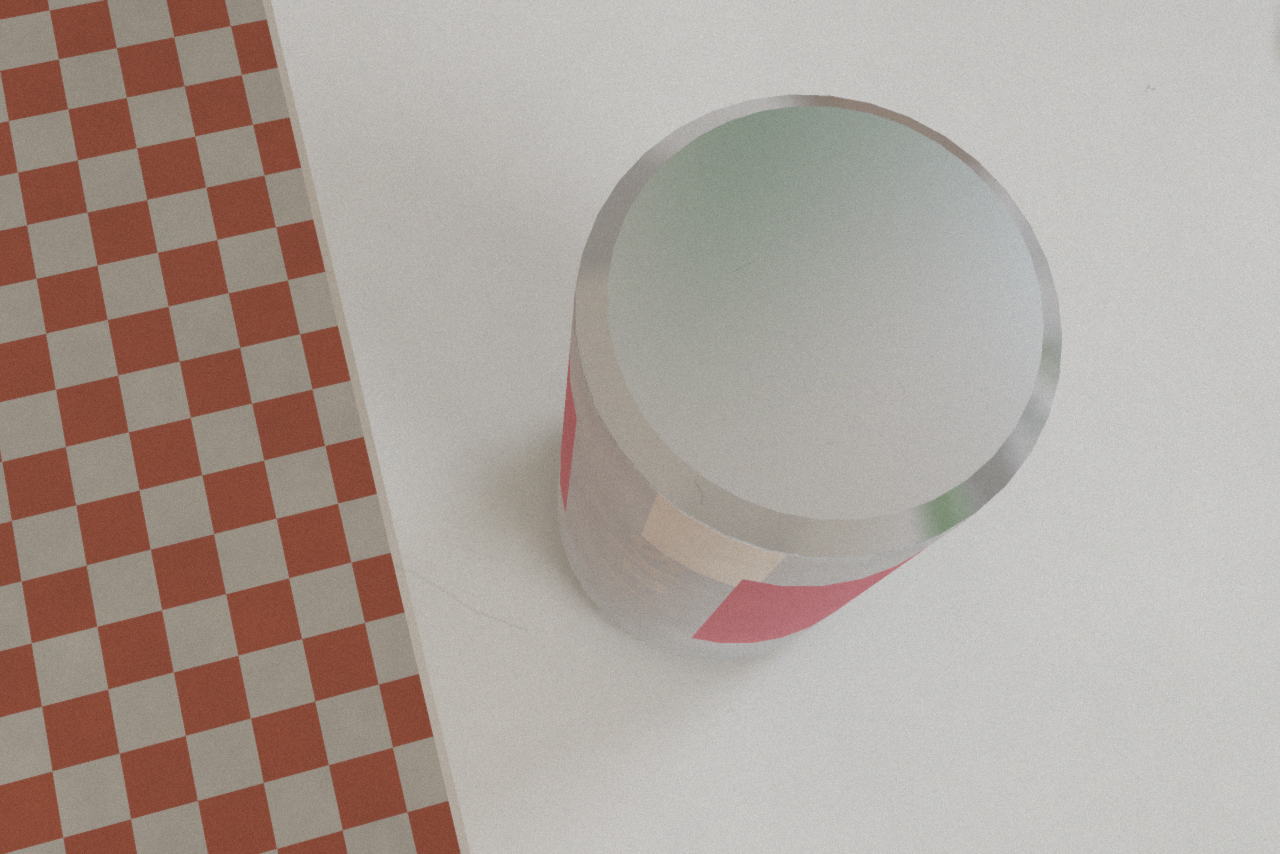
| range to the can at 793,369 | 0.18 m |
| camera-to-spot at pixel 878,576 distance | 0.20 m |
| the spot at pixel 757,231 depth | 0.18 m |
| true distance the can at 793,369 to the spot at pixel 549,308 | 0.14 m |
